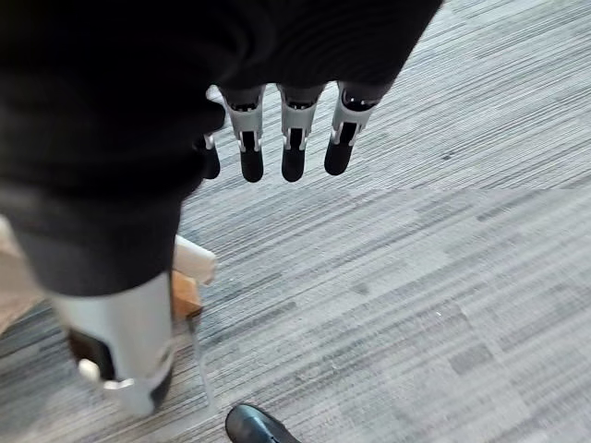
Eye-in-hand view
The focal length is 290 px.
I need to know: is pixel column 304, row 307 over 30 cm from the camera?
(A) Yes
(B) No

A

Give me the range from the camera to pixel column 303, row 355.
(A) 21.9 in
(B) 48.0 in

A

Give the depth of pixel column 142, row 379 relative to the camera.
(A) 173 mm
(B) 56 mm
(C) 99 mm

A

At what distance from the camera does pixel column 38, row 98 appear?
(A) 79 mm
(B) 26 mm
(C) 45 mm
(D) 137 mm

C

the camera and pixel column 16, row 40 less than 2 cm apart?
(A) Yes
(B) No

B

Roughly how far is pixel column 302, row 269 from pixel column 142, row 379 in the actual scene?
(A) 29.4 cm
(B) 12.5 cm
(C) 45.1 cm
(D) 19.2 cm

C

